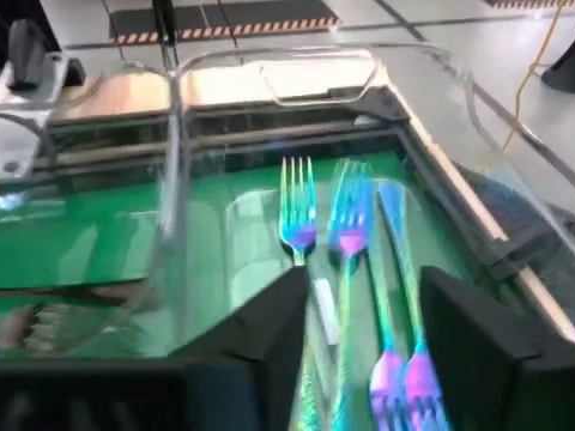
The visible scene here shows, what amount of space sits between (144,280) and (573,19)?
375.3 cm

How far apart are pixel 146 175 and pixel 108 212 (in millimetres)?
40

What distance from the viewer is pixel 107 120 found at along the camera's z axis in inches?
13.35

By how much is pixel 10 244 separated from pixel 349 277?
22.4 cm

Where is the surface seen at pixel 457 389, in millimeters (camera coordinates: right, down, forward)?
(36, 37, 79)

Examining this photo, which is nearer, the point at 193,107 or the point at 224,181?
the point at 224,181

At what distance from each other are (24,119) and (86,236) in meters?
0.120

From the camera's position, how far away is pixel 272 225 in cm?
27.6

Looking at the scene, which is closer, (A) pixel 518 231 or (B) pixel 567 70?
(A) pixel 518 231

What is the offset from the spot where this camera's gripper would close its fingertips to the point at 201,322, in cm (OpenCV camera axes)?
(-7.1, 4.4, 12.5)

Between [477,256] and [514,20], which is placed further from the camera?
[514,20]

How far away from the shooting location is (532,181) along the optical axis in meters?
1.574

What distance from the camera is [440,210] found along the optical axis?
0.920ft

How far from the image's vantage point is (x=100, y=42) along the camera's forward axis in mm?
2285

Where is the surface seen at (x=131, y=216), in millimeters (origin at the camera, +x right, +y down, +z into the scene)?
(-111, 1, 289)

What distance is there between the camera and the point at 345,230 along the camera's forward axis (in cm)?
26.4

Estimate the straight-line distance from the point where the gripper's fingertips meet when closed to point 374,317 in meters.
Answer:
0.133

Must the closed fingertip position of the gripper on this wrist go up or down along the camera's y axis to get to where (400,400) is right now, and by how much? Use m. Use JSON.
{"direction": "down", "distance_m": 0.075}

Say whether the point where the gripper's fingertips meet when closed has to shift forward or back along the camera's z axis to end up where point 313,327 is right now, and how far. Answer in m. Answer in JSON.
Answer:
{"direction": "forward", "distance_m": 0.116}

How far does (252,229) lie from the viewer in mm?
276

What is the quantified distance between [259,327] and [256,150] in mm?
263

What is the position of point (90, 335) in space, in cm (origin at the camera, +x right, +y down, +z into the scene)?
(-10.8, 6.6, 22.3)

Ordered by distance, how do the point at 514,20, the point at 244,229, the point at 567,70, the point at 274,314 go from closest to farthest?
the point at 274,314 → the point at 244,229 → the point at 567,70 → the point at 514,20

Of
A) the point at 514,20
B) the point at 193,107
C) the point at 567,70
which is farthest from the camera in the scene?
the point at 514,20

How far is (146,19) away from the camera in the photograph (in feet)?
8.259

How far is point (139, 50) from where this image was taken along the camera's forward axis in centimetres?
221.3

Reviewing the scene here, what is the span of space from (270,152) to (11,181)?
0.184 m
